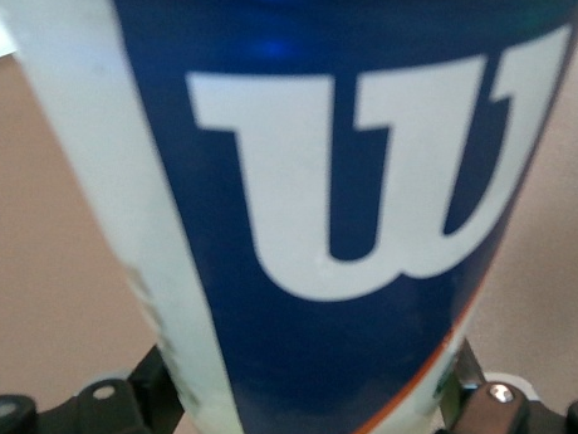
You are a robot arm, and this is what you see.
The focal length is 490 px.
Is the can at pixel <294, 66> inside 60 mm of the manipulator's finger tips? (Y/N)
N

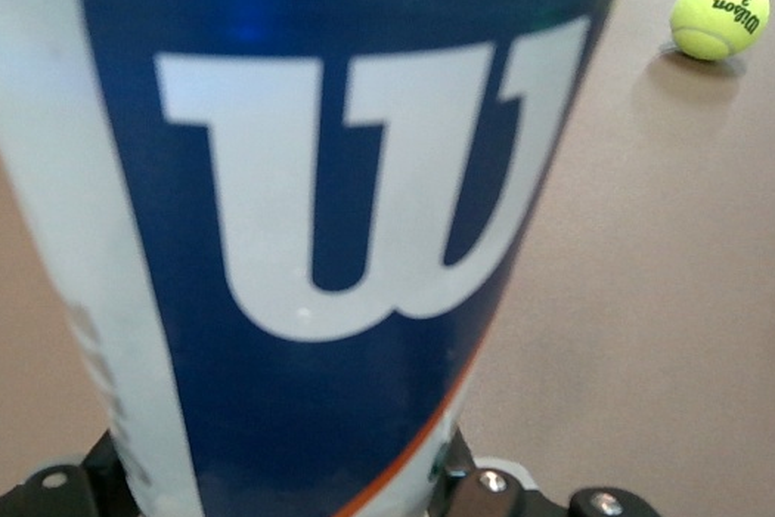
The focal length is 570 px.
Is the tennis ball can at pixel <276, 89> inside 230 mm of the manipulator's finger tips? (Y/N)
Y

